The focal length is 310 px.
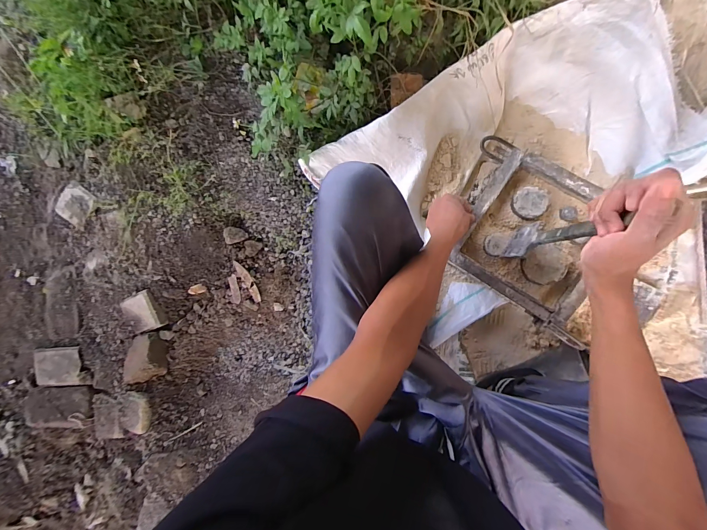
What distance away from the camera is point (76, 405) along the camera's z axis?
824mm

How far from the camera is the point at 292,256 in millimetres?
773

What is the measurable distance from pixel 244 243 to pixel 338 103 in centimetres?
38.6

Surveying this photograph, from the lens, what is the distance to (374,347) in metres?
0.299

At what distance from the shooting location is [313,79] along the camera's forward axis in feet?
2.340

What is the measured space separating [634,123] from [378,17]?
55.5 cm

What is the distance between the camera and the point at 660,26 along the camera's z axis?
0.626 meters

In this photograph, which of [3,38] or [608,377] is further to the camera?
[3,38]

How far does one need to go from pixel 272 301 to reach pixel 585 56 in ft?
2.873

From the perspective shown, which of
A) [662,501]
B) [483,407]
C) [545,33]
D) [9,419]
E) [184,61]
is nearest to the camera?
[662,501]

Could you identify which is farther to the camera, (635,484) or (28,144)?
(28,144)

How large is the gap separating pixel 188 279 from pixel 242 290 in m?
0.150

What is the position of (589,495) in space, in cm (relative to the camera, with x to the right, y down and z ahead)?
(25.1, 24.5, 33.3)

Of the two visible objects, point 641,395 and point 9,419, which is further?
point 9,419

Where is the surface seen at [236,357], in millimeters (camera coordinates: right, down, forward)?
(-306, 242, 820)

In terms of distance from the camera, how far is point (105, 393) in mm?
819

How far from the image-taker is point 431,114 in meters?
0.651

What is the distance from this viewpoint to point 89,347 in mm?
820

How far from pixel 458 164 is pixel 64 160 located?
1081mm

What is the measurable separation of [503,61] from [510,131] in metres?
0.150

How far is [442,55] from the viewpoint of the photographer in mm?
662

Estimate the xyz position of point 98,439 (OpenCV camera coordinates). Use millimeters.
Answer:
(-683, 467, 838)

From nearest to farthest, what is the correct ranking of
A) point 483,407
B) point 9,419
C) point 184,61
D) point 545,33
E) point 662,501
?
point 662,501
point 483,407
point 545,33
point 184,61
point 9,419
